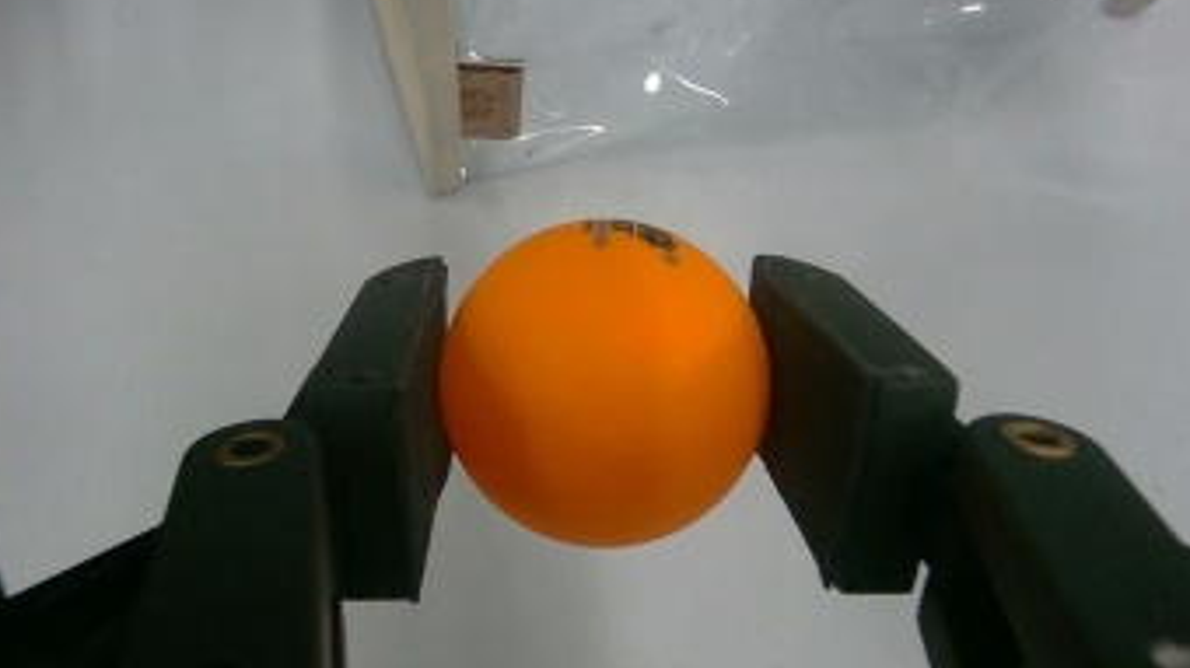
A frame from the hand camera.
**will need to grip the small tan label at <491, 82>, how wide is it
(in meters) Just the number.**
0.016

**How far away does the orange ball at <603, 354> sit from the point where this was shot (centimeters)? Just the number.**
8.9

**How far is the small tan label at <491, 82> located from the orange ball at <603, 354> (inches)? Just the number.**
5.2

